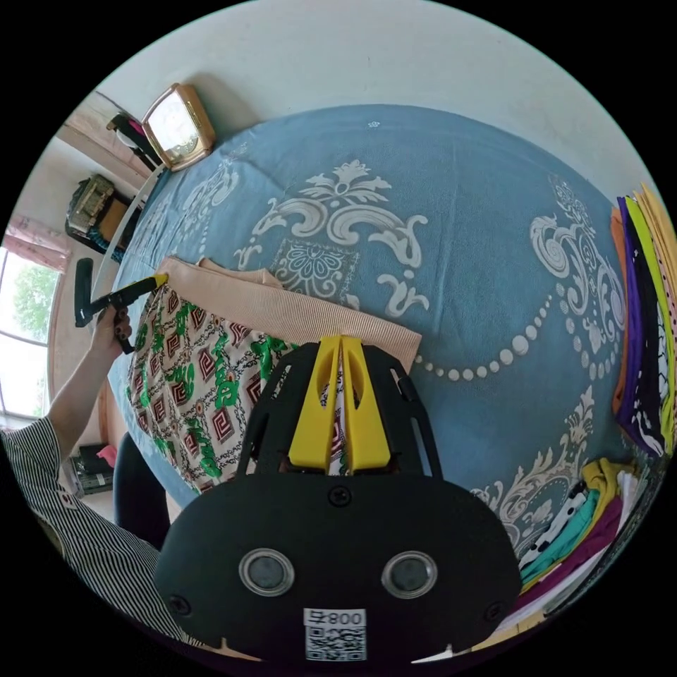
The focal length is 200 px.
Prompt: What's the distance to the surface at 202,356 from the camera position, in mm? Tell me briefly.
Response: From the lens, the surface at 202,356 is about 331 millimeters away.

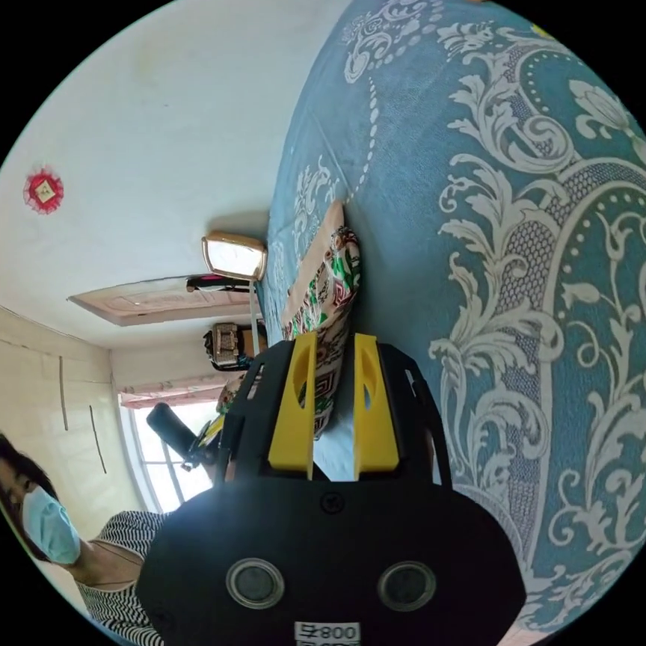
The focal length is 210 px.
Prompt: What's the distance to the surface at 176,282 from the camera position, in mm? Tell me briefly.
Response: From the lens, the surface at 176,282 is about 1860 millimeters away.

